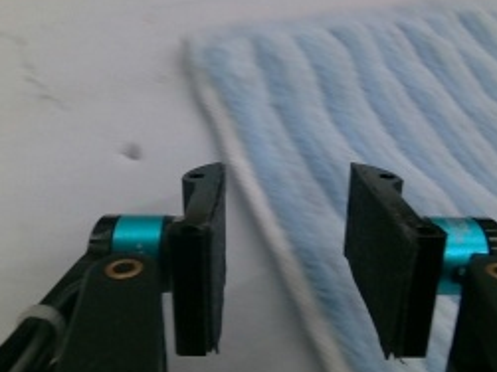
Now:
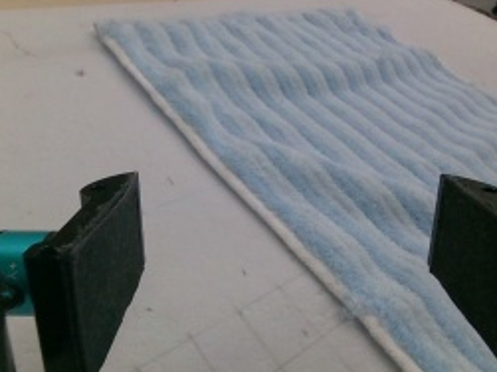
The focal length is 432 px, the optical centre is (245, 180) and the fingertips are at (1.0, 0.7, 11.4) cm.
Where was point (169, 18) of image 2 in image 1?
[312, 22]
